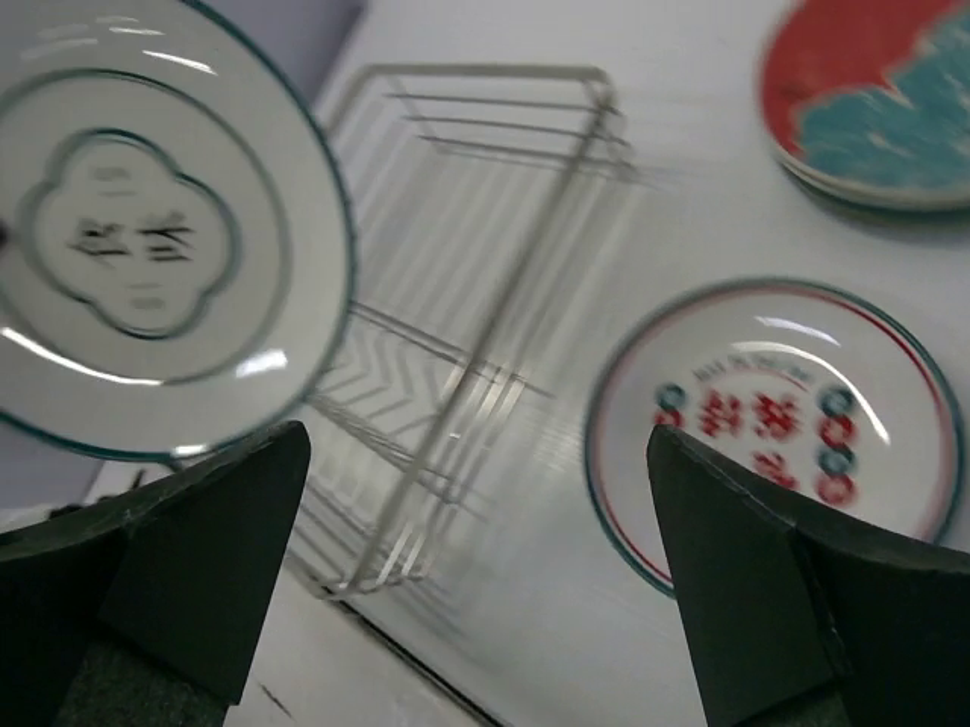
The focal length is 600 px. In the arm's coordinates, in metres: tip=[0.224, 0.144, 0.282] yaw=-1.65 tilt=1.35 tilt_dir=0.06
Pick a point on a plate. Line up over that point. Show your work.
Plate: at (176, 264)
Where the gripper would land: (732, 550)
Gap right in the image ≈ -0.151 m
Gap up in the image ≈ 0.098 m
Image right, in the arm's axes = (cos(yaw), sin(yaw)) = (cos(-1.65), sin(-1.65)) = (-0.079, -0.997)
Image up, in the arm's axes = (-sin(yaw), cos(yaw)) = (0.997, -0.079)
Move = gap right × image right + gap up × image up = -0.151 × (-0.079, -0.997) + 0.098 × (0.997, -0.079) = (0.110, 0.143) m
Target = tip + move = (0.224, 0.144) + (0.110, 0.143) = (0.334, 0.287) m
Length of the move = √(0.110² + 0.143²) = 0.180 m
Lined up before moving (within 0.02 m)? 0.180 ≥ 0.02, so no
